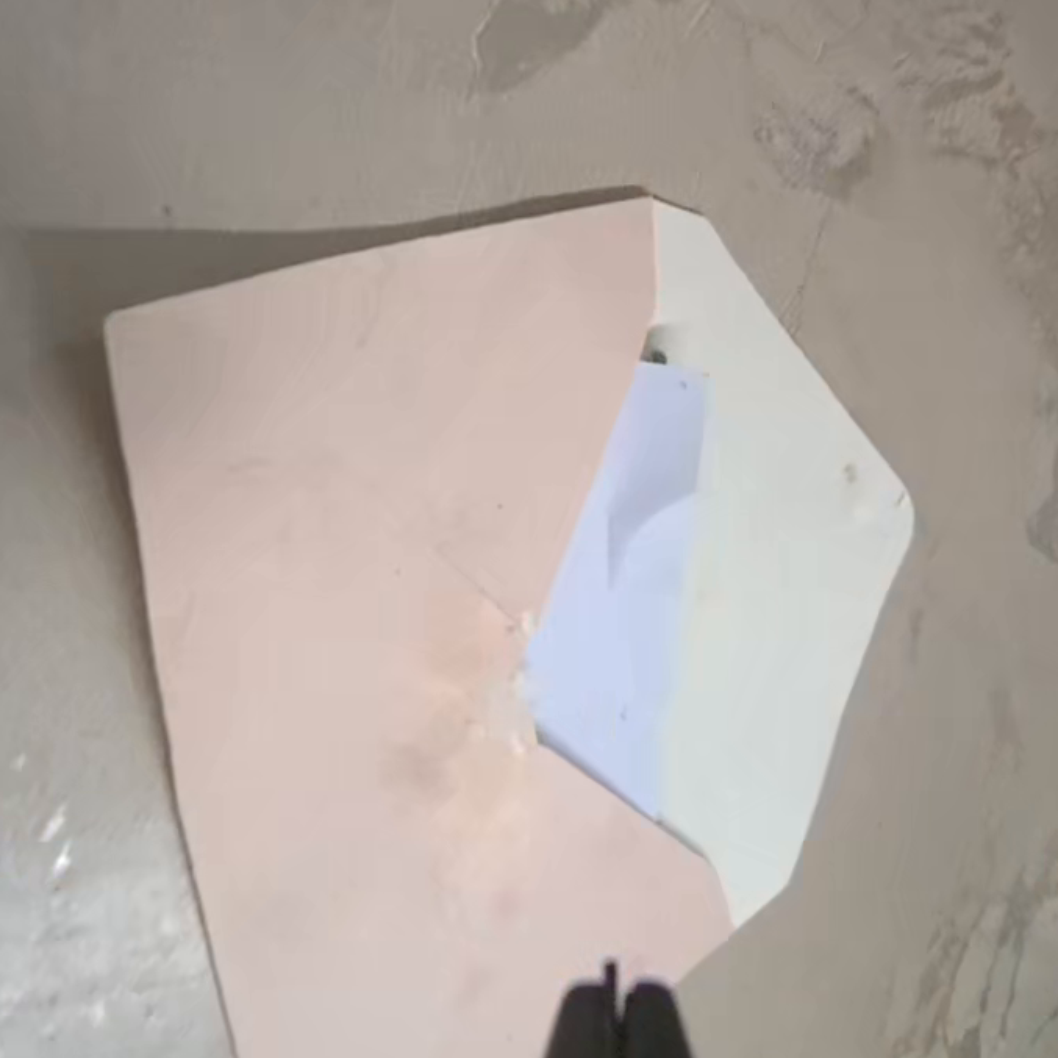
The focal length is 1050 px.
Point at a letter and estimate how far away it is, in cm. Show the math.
Position in the image: (627, 583)
Opposite edges: (589, 774), (638, 366)
Apparent span = sqrt((638 - 589)**2 + (774 - 366)**2) = 411 px
True span ~ 7.8 cm
Distance from the camera = focal length * true span / apparent span = 1050 * 7.8 / 411 = 19.9 cm
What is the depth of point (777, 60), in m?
0.236
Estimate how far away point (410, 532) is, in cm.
17.9
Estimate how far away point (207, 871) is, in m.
0.163
